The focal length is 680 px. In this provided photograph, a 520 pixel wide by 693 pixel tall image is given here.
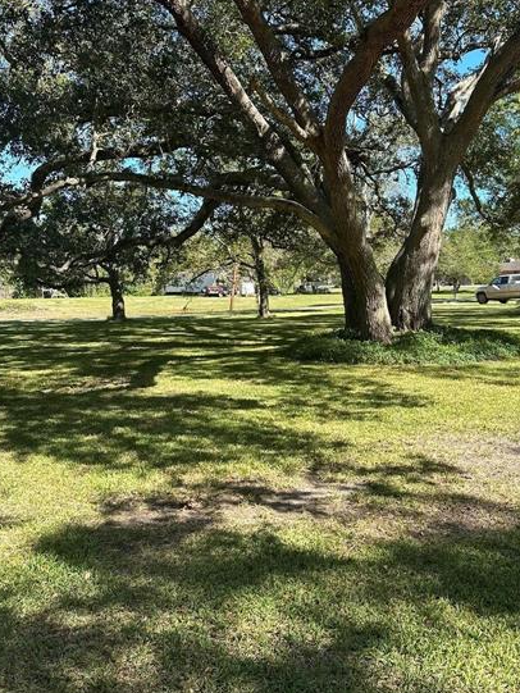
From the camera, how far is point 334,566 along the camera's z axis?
338cm

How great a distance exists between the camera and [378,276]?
11.6 meters

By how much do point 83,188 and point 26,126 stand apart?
9.60 ft

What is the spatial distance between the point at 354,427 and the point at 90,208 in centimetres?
910

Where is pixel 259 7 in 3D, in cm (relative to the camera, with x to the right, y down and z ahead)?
(-1, -506, 988)

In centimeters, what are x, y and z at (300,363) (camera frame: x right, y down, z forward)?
(68, 27, 1132)

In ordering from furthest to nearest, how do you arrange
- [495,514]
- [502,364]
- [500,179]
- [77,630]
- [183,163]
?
[500,179] → [183,163] → [502,364] → [495,514] → [77,630]

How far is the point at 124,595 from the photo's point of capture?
320 centimetres

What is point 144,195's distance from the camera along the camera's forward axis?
15.7 meters

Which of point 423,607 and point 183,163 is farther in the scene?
point 183,163

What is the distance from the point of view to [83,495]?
4.69 m

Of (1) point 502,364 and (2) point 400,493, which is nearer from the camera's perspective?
(2) point 400,493

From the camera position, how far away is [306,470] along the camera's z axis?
5086mm

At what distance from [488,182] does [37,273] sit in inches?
441

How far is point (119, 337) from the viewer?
18.1 meters

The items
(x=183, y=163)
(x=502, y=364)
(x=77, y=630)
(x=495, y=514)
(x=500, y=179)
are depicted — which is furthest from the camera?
(x=500, y=179)

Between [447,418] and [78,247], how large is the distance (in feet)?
28.2

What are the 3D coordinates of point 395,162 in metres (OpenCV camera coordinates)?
(3.51, -4.80, 17.25)

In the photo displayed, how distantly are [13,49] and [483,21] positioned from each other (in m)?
7.84

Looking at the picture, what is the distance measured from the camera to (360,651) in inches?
104

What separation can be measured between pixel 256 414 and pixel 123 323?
18329mm

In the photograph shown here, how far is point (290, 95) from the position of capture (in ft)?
33.7

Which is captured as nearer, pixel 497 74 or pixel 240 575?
pixel 240 575
